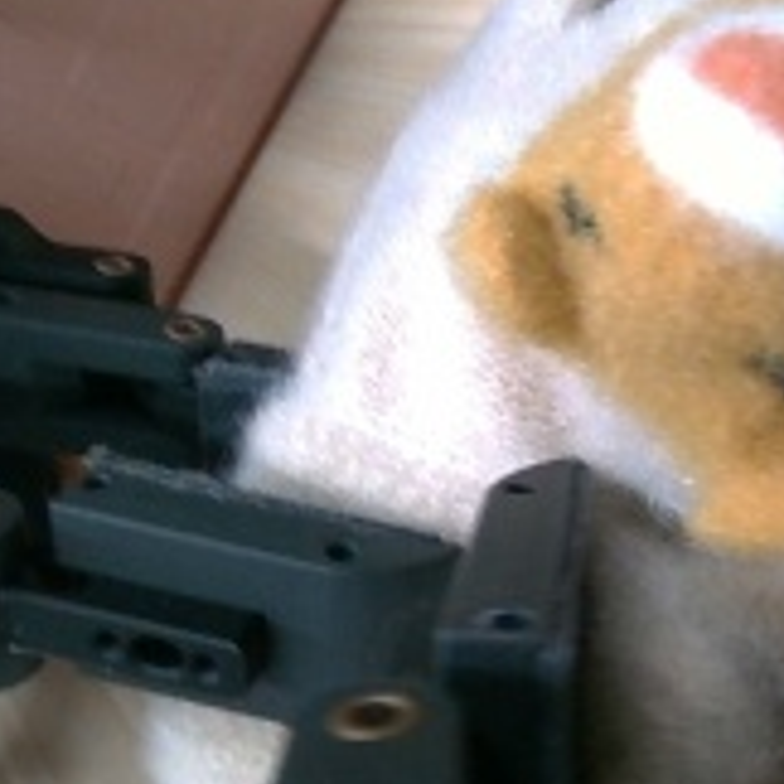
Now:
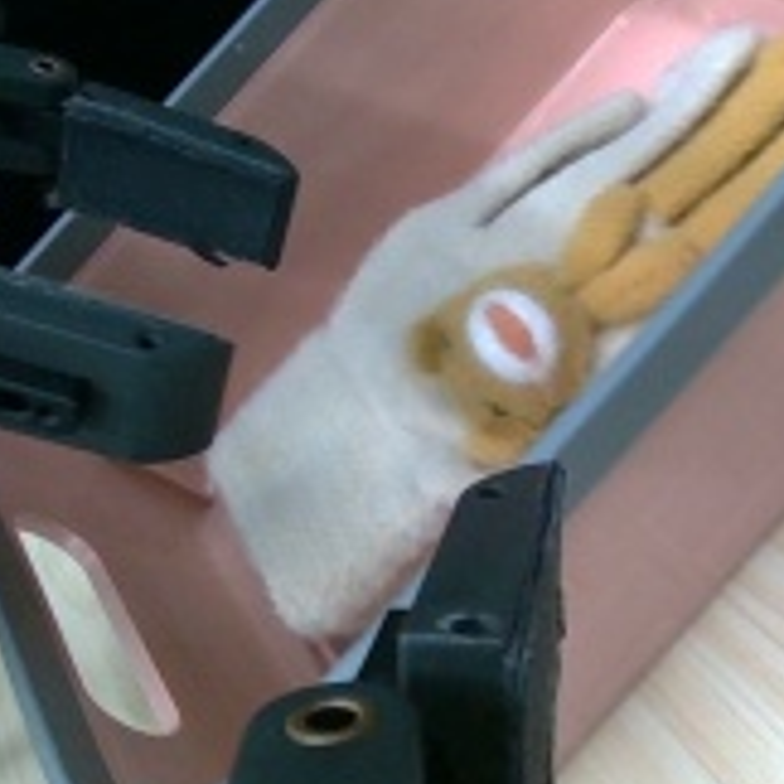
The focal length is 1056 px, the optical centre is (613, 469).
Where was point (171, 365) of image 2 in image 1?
moved
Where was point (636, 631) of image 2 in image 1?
[220, 36]
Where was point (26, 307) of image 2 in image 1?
moved
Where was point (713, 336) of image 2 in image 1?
out of view
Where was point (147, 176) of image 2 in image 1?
moved
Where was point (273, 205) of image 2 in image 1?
moved
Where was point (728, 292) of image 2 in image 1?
out of view
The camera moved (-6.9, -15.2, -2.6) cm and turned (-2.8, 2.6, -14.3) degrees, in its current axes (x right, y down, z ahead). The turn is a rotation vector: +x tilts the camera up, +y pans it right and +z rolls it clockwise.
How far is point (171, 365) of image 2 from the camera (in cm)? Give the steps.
Same point in image 1: it moved, so can't triangulate
Estimated depth ~ 15.1 cm
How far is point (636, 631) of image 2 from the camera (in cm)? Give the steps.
Same point in image 1: (220, 36)
Lens distortion: small
Without the rotation = (220, 36) rotated by (2.8, -2.6, 14.3) degrees = (286, -127)
Disparity in y = -127 - 631 = -758 px
Pixels from centre = -127 - 469 = -596 px
Depth = (focal length * move down - pixels from centre * move ahead) / disparity = (1056 * (-15.2) - (-596) * (-2.6)) / (-758) = (-16051.2 - 1549.6) / (-758) = -17600.8 / (-758) = 23.2 cm
